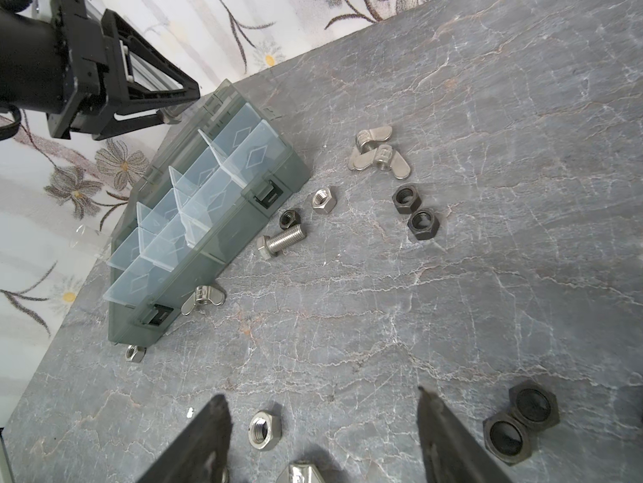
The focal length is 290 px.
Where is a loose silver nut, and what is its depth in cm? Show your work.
Location: (265, 430)
Edge pixels: (249, 424), (280, 438)
Span in the image = sqrt((280 - 249)**2 + (438 - 424)**2) = 34 px
True span ~ 2.8 cm
Depth = focal length * true span / span in the image = 290 * 2.8 / 34 = 23.9 cm
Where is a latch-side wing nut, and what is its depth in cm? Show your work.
Location: (203, 299)
Edge pixels: (183, 303), (223, 291)
Span in the image = sqrt((223 - 183)**2 + (303 - 291)**2) = 42 px
True span ~ 5.1 cm
Depth = focal length * true span / span in the image = 290 * 5.1 / 42 = 35.2 cm
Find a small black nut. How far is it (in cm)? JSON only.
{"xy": [289, 218], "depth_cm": 31.6}
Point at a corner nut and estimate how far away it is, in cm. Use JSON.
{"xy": [135, 353], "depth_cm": 36.2}
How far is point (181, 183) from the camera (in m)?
0.390
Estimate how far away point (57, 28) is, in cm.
19.8
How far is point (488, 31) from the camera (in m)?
0.284
